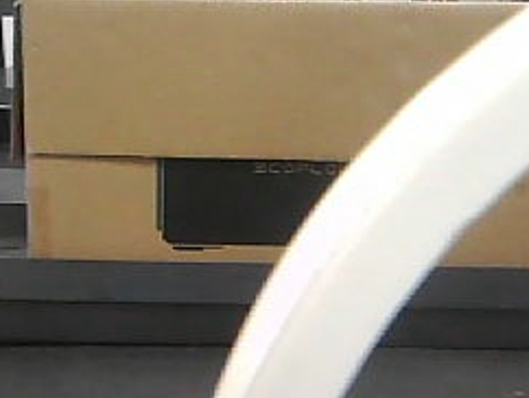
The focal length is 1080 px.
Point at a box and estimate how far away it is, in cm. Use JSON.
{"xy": [165, 154], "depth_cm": 91.0}
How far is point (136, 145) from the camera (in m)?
0.91
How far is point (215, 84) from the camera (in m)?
0.89
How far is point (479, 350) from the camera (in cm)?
94.5
